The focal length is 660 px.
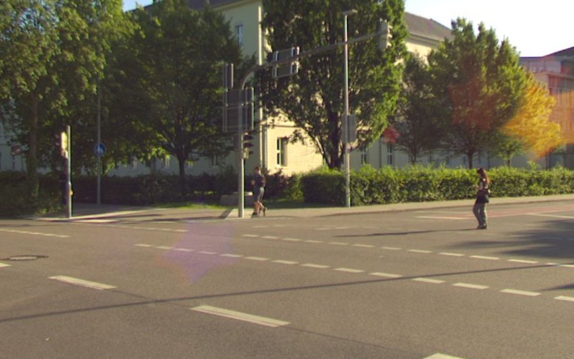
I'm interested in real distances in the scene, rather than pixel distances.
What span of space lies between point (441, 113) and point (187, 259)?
3106cm

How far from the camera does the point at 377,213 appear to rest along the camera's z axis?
93.1ft

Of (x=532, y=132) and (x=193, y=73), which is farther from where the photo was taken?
(x=532, y=132)

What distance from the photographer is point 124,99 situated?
104ft

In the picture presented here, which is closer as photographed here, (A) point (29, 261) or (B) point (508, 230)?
(A) point (29, 261)

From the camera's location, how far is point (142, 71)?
32.9 m

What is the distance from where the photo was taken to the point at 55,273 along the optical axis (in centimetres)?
1015

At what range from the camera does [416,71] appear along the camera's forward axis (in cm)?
4105

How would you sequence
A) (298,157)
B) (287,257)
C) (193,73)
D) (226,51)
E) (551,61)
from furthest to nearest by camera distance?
(551,61) > (298,157) > (226,51) > (193,73) > (287,257)

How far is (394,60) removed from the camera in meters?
33.6

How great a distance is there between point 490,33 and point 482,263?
115 ft

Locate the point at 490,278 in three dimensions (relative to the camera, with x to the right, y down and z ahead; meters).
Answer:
(2.99, 1.40, 9.70)

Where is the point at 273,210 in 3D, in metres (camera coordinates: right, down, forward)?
(-0.58, 1.32, 28.49)

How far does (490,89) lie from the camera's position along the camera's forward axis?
42036 mm

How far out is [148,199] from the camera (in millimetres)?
30233

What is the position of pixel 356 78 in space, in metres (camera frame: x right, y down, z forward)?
(3.90, -5.50, 36.89)

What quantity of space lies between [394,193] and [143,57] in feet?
47.9

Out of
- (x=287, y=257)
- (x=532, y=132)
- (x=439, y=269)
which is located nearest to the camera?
(x=439, y=269)

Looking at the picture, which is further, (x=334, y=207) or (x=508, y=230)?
(x=334, y=207)

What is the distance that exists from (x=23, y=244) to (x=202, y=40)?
20.1m

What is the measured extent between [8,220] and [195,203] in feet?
32.0

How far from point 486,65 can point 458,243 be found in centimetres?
3095

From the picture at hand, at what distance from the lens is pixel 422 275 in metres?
9.94
